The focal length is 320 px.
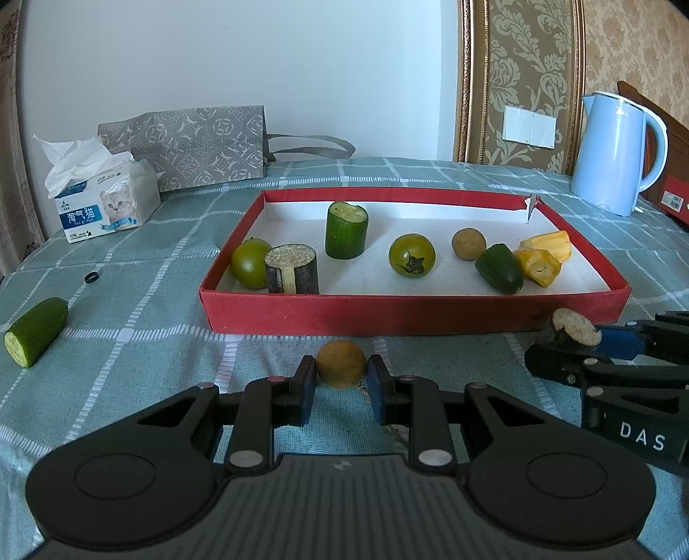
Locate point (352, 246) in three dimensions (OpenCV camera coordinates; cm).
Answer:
(0.7, -3.3, 25.9)

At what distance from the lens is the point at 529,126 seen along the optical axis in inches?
25.44

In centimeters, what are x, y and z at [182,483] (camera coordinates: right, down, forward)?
(-3.1, 3.8, 4.9)

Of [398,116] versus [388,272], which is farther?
[398,116]

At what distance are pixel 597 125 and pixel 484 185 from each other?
0.298 meters

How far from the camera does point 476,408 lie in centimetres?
7.8

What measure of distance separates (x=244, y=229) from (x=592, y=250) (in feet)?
1.046

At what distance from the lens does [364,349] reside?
18.8 cm

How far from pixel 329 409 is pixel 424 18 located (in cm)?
85.8

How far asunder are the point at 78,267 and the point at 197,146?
0.261 m

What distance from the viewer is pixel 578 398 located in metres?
0.146

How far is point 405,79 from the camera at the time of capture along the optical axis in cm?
65.8

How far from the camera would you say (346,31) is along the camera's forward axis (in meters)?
0.582

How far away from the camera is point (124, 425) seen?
0.206ft

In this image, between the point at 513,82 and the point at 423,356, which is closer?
the point at 423,356

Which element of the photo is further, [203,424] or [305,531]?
[203,424]

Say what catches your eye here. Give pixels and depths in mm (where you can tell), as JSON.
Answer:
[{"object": "grey patterned bag", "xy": [190, 147], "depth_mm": 423}, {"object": "round brown longan", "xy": [340, 364], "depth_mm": 144}, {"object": "pale blue kettle", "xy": [614, 153]}, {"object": "red tray", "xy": [388, 312], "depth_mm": 180}, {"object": "tissue pack", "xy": [103, 203], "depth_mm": 312}, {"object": "small black ring", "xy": [91, 277]}]

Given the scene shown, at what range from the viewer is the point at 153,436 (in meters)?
0.062
